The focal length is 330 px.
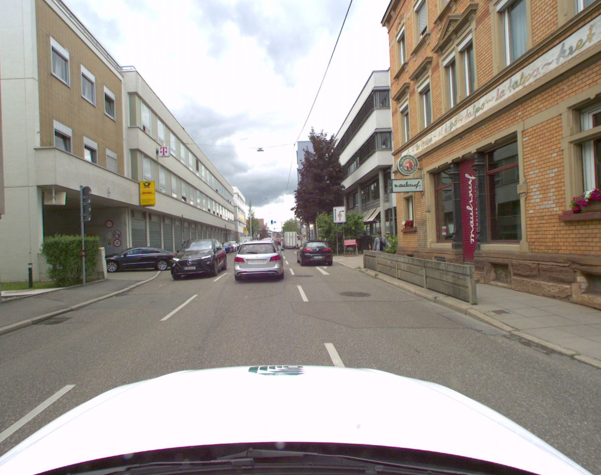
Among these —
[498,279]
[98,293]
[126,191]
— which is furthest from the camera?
[126,191]

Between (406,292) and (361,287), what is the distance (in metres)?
1.32

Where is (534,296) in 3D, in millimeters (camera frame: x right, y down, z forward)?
(4849, 1233, 7507)

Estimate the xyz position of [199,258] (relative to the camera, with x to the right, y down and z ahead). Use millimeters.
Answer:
(-4455, 923, 14211)

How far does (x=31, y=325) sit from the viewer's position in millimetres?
6687

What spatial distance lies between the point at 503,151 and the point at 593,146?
13.1 ft

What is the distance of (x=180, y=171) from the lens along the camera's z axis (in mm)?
32615

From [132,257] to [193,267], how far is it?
6135 mm

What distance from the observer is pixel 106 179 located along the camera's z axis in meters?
17.8

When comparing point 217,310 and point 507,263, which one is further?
point 507,263

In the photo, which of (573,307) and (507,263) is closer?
(573,307)

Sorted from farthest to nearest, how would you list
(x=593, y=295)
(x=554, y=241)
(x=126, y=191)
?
(x=126, y=191), (x=554, y=241), (x=593, y=295)

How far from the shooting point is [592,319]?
5915mm

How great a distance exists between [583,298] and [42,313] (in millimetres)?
11385

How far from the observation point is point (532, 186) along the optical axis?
792 centimetres

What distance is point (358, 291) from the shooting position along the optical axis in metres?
9.77

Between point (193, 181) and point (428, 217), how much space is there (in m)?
31.1

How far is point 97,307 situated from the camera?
8.36 m

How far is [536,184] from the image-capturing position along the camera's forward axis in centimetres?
779

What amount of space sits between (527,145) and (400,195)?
762 centimetres

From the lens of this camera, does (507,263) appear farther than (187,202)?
No

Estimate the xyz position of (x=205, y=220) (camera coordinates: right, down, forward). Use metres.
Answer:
(-12.96, -2.18, 43.85)

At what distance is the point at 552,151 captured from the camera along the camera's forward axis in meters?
7.39
